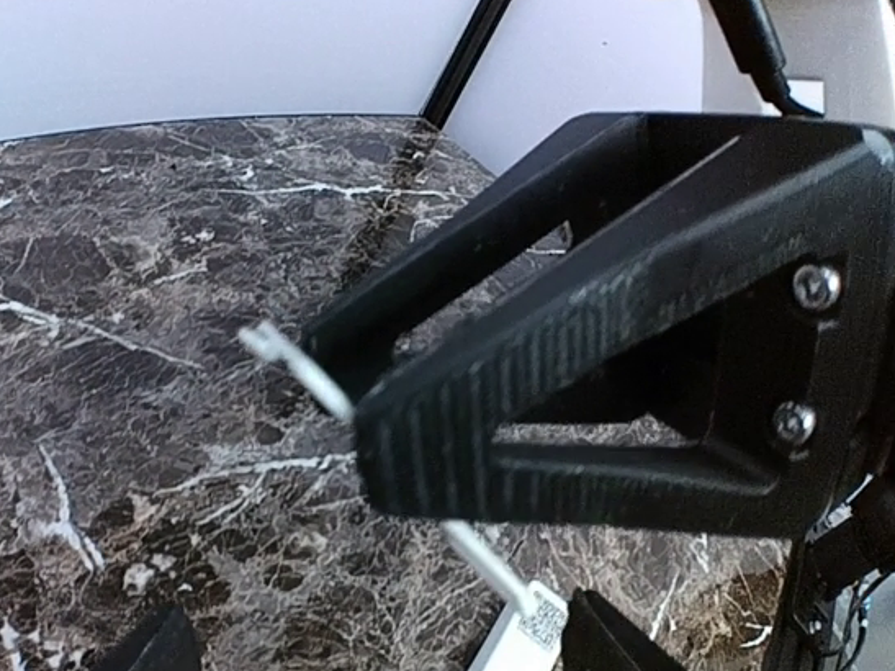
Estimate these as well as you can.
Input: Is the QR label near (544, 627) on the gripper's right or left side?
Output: right
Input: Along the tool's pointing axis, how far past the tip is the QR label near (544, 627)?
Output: 11.1 cm
